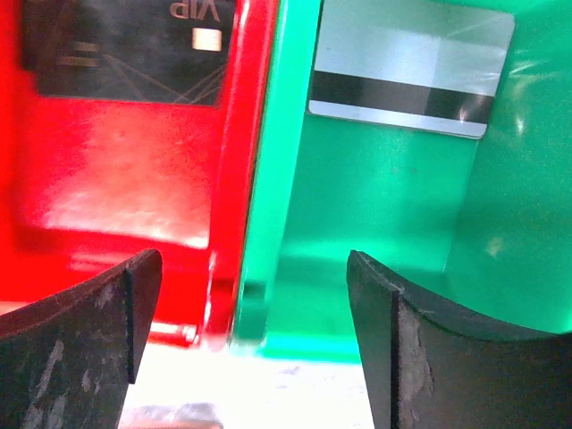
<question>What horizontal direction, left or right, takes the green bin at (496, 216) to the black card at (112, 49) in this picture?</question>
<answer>Left</answer>
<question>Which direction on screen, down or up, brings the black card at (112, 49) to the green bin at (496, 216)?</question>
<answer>Down</answer>
